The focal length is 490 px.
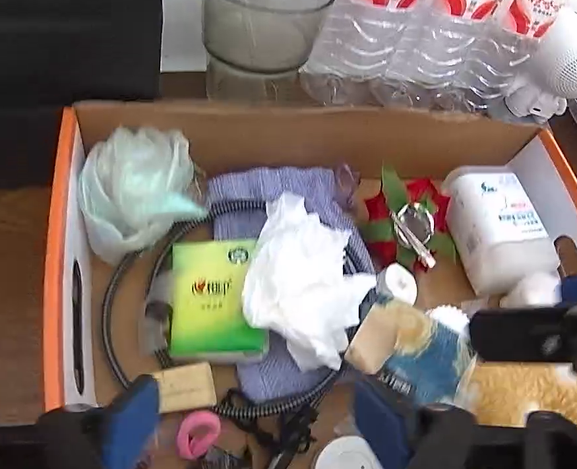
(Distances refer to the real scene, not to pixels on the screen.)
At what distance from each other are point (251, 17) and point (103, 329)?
0.19 meters

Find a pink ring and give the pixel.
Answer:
(198, 433)

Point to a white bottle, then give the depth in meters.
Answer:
[498,231], 0.297 meters

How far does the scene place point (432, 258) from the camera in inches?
11.67

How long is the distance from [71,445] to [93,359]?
0.17 m

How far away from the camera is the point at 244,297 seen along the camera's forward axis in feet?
0.77

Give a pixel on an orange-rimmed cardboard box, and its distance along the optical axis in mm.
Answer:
[53,251], 194 mm

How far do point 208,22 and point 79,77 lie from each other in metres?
0.10

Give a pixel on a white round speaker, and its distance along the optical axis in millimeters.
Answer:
(570,53), 342 millimeters

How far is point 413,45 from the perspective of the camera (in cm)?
33.8

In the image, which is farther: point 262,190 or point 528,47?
point 528,47

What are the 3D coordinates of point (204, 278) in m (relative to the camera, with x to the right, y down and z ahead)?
(-0.044, 0.023, 0.256)

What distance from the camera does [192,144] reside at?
0.28m

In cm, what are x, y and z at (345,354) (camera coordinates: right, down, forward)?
(3.0, 6.1, 24.5)

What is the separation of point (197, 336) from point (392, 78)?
0.25 metres

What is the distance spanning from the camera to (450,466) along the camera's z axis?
2.93 inches

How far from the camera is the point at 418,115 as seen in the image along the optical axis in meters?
0.30

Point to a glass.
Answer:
(260, 14)

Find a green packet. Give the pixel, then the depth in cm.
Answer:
(211,301), 24.9 cm

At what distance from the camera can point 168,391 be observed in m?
0.23

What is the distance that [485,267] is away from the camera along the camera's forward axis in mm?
296

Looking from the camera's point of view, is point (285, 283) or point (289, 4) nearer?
point (285, 283)
